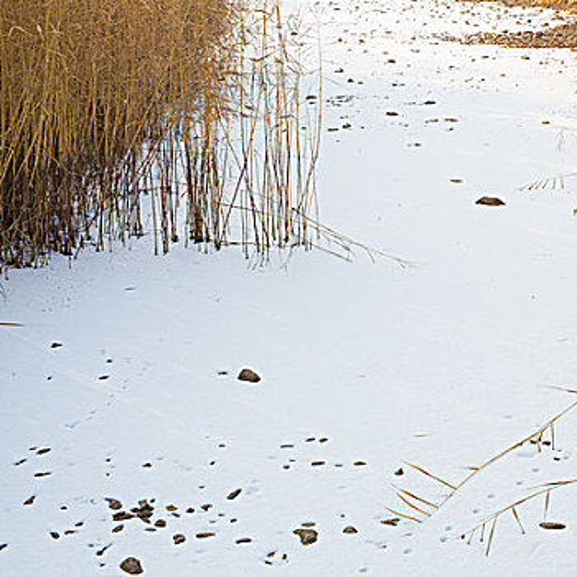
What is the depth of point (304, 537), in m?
5.57
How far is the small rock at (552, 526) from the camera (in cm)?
561.0
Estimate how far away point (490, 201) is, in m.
8.12
